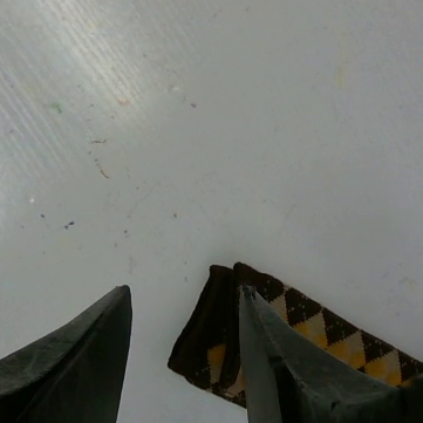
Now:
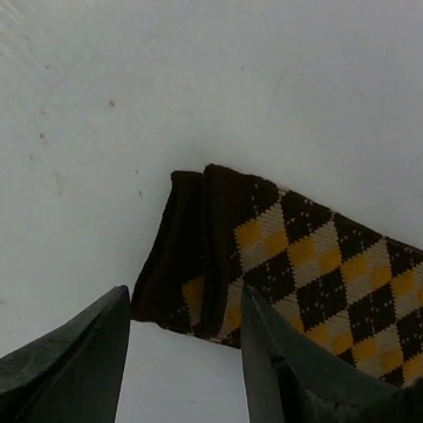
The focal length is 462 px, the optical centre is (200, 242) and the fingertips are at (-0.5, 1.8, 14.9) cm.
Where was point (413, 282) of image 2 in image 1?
[382, 369]
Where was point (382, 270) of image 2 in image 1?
[358, 355]
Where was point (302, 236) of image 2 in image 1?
[299, 321]
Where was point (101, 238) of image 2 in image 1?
[154, 307]
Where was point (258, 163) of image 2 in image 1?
[271, 267]
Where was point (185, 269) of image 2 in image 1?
[212, 338]
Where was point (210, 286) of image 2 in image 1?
[229, 353]
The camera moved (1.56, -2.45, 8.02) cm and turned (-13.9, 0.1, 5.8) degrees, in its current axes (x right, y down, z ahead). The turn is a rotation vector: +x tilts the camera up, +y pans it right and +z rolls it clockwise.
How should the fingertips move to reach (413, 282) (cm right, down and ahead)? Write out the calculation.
In image 1: (382, 369)
Lens distortion: small
Corrected for the turn = (382, 369) rotated by (13.9, -0.1, -5.8) degrees = (381, 236)
Disparity in y = 236 - 282 = -46 px
Pixels from centre = 236 - 242 = -6 px
Depth = (focal length × move down - pixels from centre × move ahead) / disparity = (462 × (-2.45) - (-6) × 8.02) / (-46) = (-1131.9 - (-48.12)) / (-46) = -1083.78 / (-46) = 23.6 cm
Right of the camera = (x - centre x) × depth / focal length = (413 - 200) × 23.6 / 462 = 10.9 cm
Down from the camera = (y - centre y) × depth / focal length = (282 - 242) × 23.6 / 462 = 2.0 cm
From the fingertips = (right, down, depth) - fingertips = (10.9, 2.0, 23.6) - (-0.5, 1.8, 14.9) = (11.4, 0.2, 8.7) cm
Is that point where the fingertips would close? no
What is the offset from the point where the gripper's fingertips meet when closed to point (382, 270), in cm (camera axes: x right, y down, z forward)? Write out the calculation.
In image 1: (358, 355)
Lens distortion: small
Corrected for the turn = (358, 355) rotated by (13.9, -0.1, -5.8) degrees = (358, 225)
Disparity in y = 225 - 270 = -45 px
Pixels from centre = 225 - 242 = -17 px
Depth = (focal length × move down - pixels from centre × move ahead) / disparity = (462 × (-2.45) - (-17) × 8.02) / (-45) = (-1131.9 - (-136.34)) / (-45) = -995.56 / (-45) = 22.1 cm
Right of the camera = (x - centre x) × depth / focal length = (382 - 200) × 22.1 / 462 = 8.7 cm
Down from the camera = (y - centre y) × depth / focal length = (270 - 242) × 22.1 / 462 = 1.3 cm
From the fingertips = (right, down, depth) - fingertips = (8.7, 1.3, 22.1) - (-0.5, 1.8, 14.9) = (9.2, -0.5, 7.2) cm
Is that point where the fingertips would close? no
